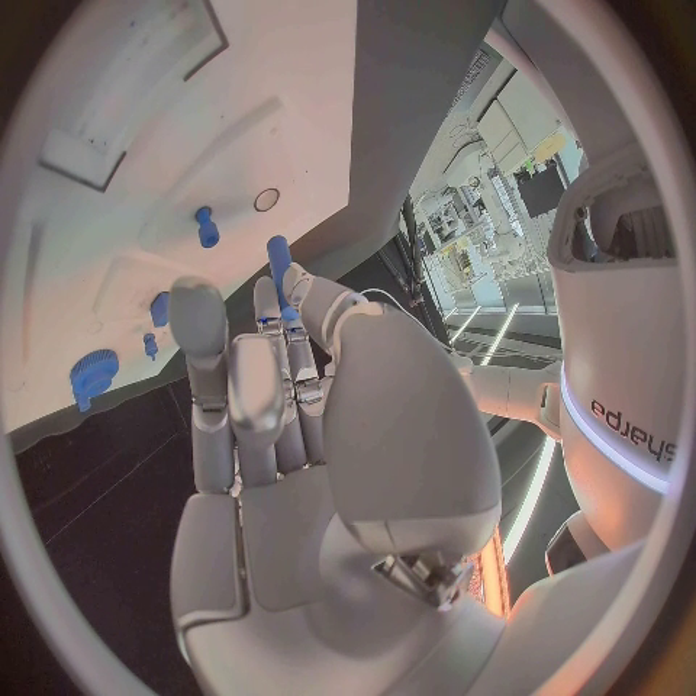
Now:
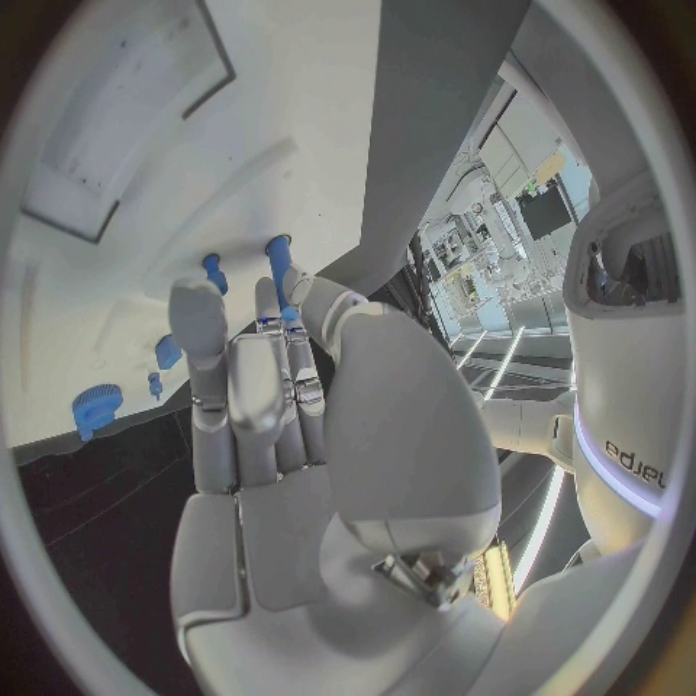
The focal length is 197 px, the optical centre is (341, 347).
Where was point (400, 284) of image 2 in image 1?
[393, 252]
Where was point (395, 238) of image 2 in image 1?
[385, 203]
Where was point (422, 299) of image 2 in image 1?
[414, 266]
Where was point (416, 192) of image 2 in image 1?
[404, 154]
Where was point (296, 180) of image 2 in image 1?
[283, 137]
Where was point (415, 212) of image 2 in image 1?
[404, 175]
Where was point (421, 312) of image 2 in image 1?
[413, 281]
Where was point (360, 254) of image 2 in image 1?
[349, 215]
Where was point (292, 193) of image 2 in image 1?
[279, 149]
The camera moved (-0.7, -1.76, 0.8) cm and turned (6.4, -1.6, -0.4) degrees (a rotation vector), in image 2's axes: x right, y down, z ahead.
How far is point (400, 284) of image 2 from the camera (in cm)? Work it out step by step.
In image 1: (393, 252)
Lens distortion: too large to triangulate
Estimated depth ≈ 69.3 cm
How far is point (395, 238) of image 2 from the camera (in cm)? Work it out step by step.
In image 1: (385, 203)
Lens distortion: too large to triangulate
Estimated depth ≈ 31.4 cm
